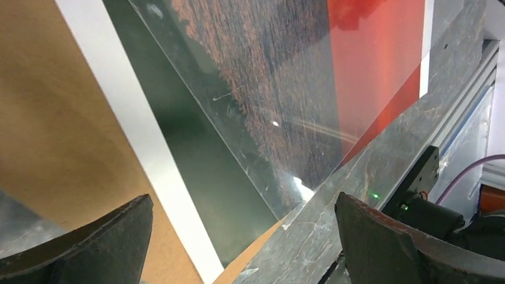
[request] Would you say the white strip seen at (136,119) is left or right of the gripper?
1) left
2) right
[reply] 1
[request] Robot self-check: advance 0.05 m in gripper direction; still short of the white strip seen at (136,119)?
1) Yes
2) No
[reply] 2
